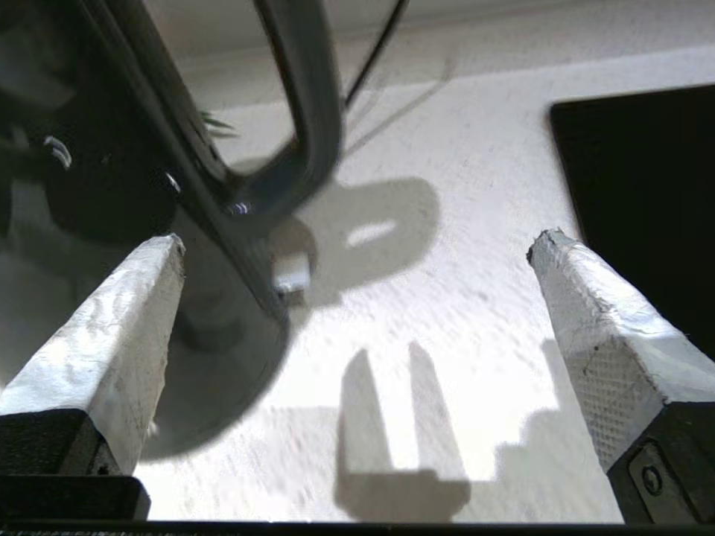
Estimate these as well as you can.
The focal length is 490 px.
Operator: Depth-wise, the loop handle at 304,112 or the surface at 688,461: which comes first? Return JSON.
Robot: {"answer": "surface at 688,461"}
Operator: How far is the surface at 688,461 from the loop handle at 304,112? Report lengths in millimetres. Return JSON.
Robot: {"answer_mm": 147}
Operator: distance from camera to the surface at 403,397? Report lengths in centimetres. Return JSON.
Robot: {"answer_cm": 25.1}
